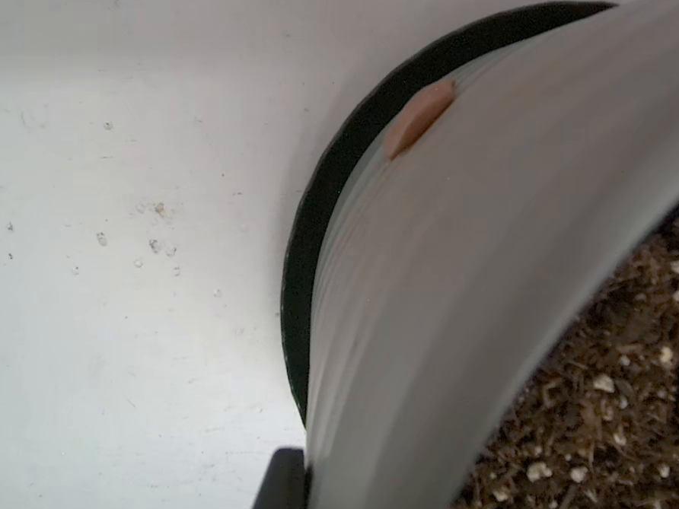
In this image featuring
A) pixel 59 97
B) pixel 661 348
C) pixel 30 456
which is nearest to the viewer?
pixel 661 348

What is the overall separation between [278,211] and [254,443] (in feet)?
0.328

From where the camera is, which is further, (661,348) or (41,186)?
(41,186)

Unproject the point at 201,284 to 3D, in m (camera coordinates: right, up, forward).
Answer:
(-0.059, -0.011, 0.222)

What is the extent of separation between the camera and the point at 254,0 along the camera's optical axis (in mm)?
195

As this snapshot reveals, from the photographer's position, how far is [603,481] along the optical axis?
6.08 inches

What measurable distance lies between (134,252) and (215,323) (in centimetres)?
4.5

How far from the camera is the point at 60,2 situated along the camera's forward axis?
190 millimetres

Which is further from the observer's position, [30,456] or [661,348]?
[30,456]

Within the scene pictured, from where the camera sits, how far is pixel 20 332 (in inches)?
8.75

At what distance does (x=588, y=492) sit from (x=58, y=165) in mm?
215

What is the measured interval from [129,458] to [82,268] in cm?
8.3

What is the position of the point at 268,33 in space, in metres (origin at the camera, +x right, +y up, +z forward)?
(-0.029, 0.085, 0.198)

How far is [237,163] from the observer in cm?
21.0

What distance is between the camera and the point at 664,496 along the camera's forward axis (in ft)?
0.512

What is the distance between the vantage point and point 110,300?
221 millimetres

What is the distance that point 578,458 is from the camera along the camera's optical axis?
0.502 feet

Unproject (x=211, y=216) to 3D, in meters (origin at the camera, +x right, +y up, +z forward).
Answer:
(-0.054, 0.016, 0.215)

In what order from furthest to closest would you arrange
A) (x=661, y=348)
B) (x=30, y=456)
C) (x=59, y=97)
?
(x=30, y=456), (x=59, y=97), (x=661, y=348)

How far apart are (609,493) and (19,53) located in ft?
0.815

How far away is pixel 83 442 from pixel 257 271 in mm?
106

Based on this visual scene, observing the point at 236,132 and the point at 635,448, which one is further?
the point at 236,132

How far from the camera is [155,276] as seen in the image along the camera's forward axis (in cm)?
22.0
